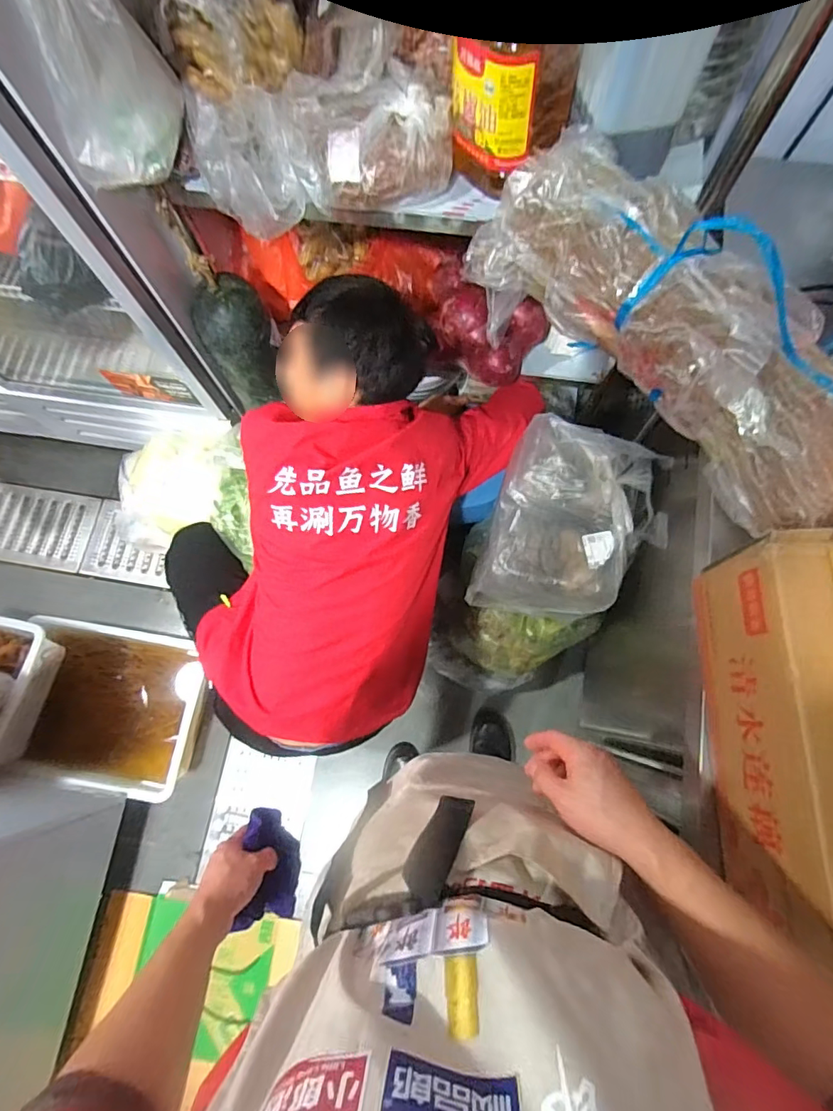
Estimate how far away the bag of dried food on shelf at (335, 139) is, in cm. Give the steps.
Opposite edges: (197, 168), (451, 127)
Physical size ~ 38.6 cm
Size in pixels = sqrt((451 - 197)**2 + (168 - 127)**2) = 257 px
Focal length ~ 500 px
Depth = focal length * physical size / size in pixels = 500 * 38.6 / 257 = 75.1 cm
